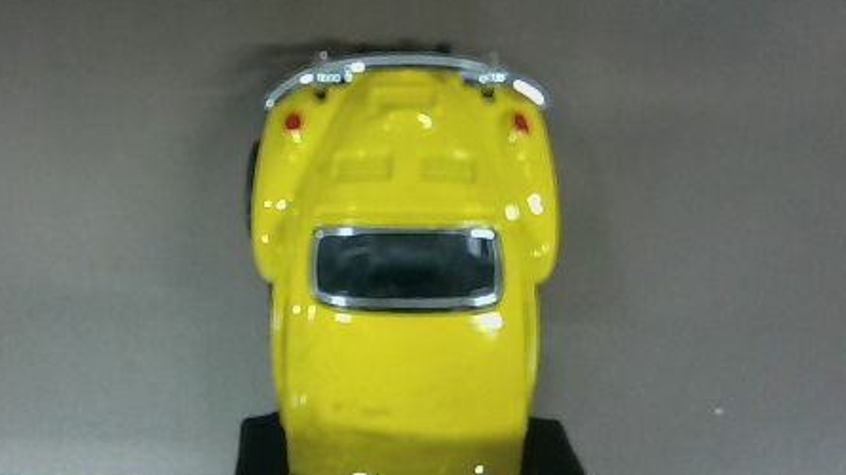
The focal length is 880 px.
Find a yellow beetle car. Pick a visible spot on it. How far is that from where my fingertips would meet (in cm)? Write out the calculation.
Where the fingertips would meet: pixel (398, 473), depth ≈ 16.0 cm
Yellow beetle car: pixel (403, 209), depth ≈ 12.6 cm
Forward = object depth - fingertip depth = 12.6 - 16.0 = -3.4 cm
Right of the fingertips ≈ -0.2 cm
Down from the fingertips ≈ -5.0 cm
Distance = √(forward² + right² + down²) = √((-3.4)² + (-0.2)² + (-5.0)²) = 6.0 cm
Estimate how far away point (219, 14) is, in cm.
14.0
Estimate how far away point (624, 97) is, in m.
0.142
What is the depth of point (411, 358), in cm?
12.8
